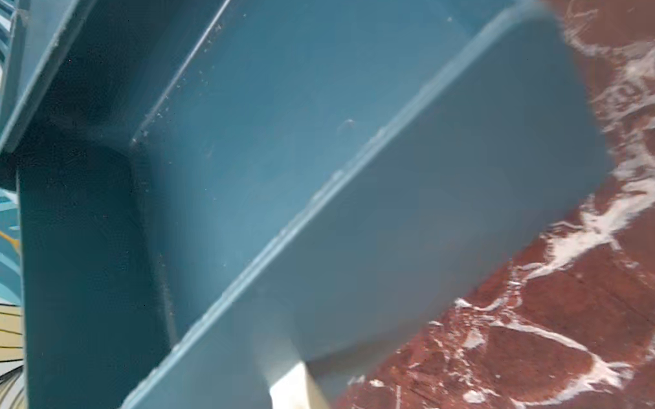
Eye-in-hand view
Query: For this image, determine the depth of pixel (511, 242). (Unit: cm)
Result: 10.5
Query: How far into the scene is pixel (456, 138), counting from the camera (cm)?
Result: 6.9
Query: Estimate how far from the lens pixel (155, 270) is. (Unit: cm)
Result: 22.7
